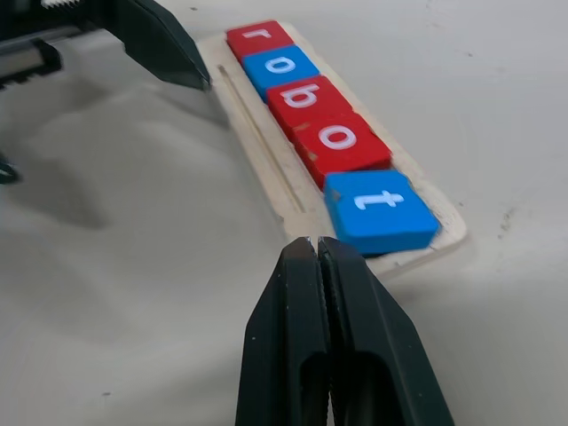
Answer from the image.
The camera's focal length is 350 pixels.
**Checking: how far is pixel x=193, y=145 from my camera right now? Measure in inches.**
6.7 in

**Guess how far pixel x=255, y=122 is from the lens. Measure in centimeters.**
16.0 cm

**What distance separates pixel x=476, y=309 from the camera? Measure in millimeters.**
112 mm

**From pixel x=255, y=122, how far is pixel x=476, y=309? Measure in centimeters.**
11.4 cm

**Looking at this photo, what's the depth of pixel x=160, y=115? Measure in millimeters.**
181 mm

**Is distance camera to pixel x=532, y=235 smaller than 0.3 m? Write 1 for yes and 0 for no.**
1

